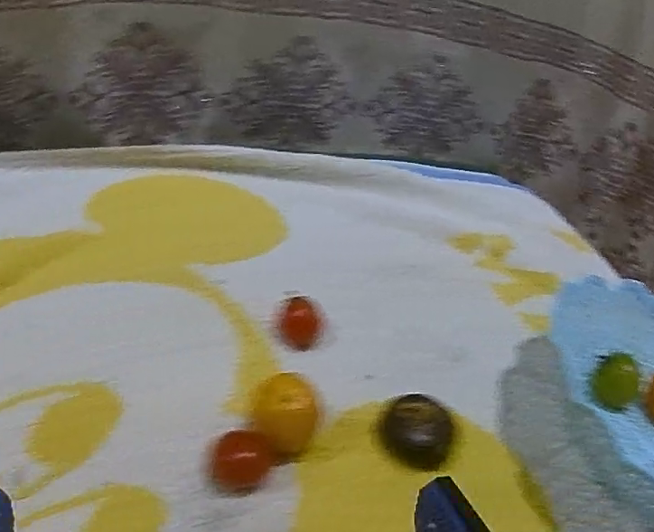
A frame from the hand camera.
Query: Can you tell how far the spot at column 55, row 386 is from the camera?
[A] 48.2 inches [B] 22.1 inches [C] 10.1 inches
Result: C
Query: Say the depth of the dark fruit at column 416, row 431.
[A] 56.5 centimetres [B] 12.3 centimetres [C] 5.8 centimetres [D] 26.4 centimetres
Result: D
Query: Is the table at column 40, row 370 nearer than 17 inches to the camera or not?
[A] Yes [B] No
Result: A
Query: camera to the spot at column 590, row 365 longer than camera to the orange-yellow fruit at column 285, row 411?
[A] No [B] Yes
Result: B
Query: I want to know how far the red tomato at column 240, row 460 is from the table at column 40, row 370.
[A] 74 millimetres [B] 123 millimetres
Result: B
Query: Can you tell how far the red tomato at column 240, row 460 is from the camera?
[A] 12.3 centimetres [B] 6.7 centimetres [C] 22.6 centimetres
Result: C
